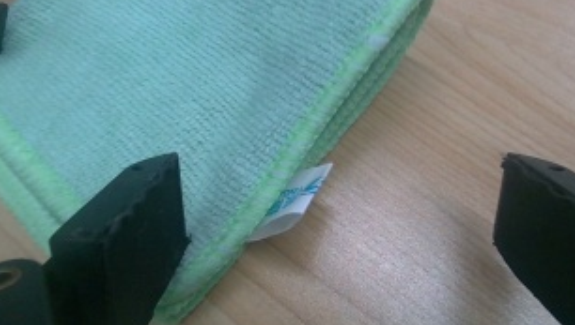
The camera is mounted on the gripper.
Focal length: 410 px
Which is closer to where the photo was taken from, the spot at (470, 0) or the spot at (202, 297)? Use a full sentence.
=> Measured from the camera, the closer of the spot at (470, 0) and the spot at (202, 297) is the spot at (202, 297).
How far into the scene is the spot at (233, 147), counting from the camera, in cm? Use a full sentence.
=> The camera is separated from the spot at (233, 147) by 9.8 cm.
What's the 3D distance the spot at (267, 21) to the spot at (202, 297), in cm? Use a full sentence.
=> As the crow flies, the spot at (267, 21) to the spot at (202, 297) is 7.4 cm.
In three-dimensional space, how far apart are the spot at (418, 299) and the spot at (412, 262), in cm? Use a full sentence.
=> Between the spot at (418, 299) and the spot at (412, 262), the distance is 1.0 cm.
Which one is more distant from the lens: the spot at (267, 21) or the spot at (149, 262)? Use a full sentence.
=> Between the spot at (267, 21) and the spot at (149, 262), the one lying at greater depth is the spot at (267, 21).
